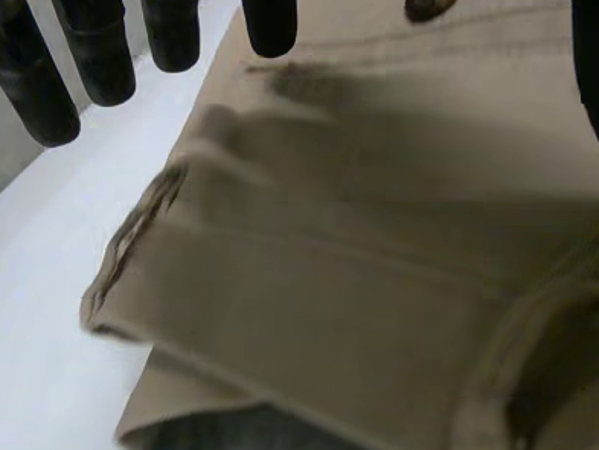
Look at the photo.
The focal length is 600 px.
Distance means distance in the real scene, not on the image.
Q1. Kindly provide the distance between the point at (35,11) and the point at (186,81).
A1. My estimate is 240mm.

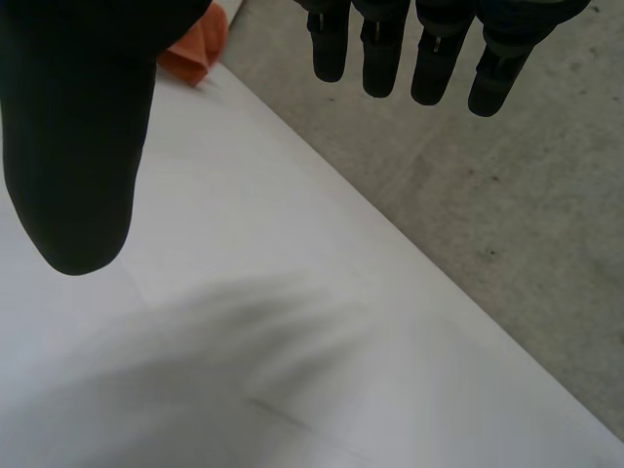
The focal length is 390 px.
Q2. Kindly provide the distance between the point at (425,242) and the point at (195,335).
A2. My estimate is 533mm.

